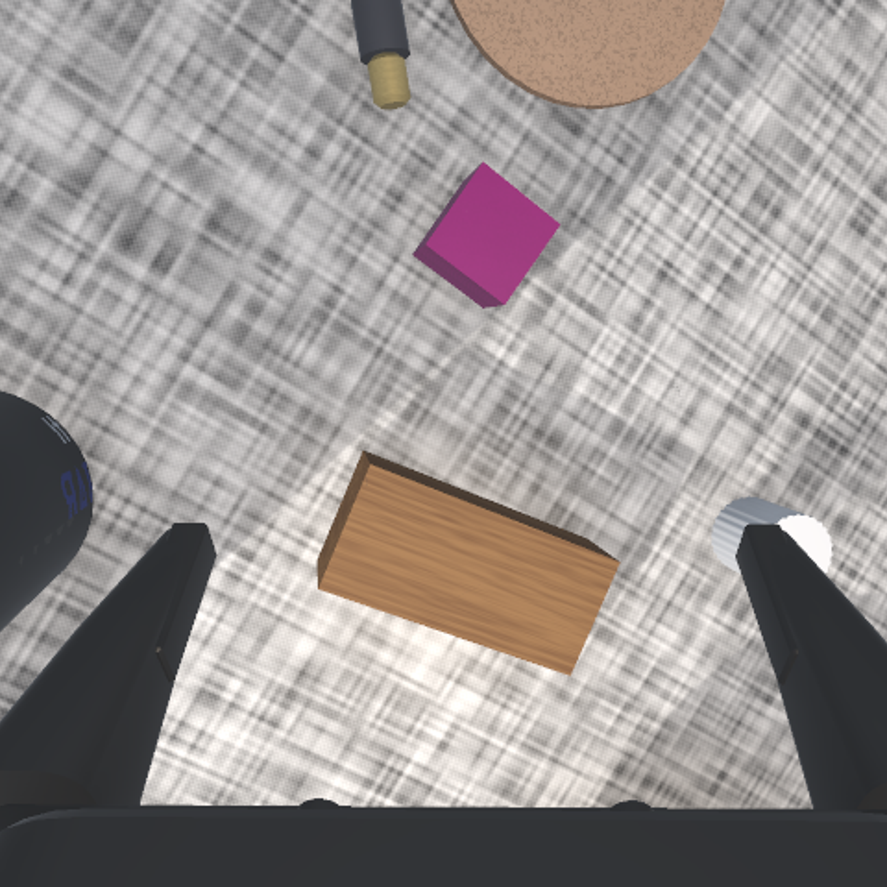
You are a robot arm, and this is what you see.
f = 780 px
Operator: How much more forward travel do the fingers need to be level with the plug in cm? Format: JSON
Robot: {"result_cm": 15.5}
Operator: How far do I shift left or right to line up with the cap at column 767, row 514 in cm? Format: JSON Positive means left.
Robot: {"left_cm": -10.0}
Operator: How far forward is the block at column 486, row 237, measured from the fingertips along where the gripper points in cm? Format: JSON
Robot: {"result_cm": 11.9}
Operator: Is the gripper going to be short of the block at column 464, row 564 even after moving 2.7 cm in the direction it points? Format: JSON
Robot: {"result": true}
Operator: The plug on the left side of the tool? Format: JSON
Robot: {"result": true}
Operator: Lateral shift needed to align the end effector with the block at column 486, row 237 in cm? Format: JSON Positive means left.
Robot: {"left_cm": -0.3}
